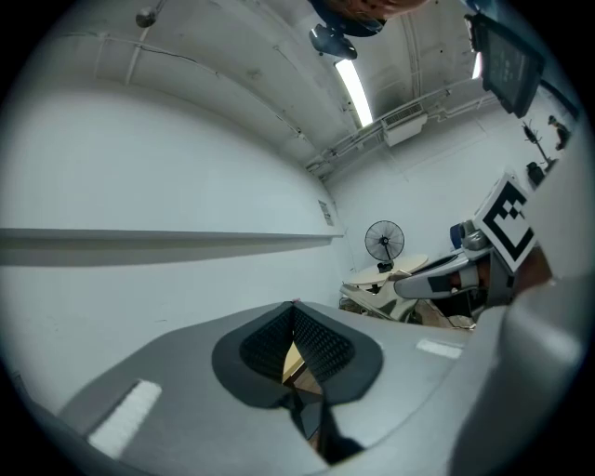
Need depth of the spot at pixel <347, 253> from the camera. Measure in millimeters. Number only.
3064

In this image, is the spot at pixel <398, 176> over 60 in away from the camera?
yep

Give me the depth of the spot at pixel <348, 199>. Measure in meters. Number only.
3.253

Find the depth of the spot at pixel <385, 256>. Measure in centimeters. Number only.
253.9

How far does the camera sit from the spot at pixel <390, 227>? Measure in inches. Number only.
96.8

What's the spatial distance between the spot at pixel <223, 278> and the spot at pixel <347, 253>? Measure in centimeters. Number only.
269.7

